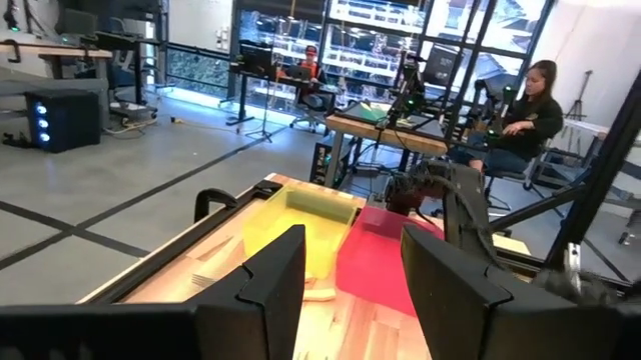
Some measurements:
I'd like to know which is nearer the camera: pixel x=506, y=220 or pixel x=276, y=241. pixel x=276, y=241
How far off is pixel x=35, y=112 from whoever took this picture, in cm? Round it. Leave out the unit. 258
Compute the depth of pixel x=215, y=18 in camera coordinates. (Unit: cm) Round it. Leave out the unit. 462
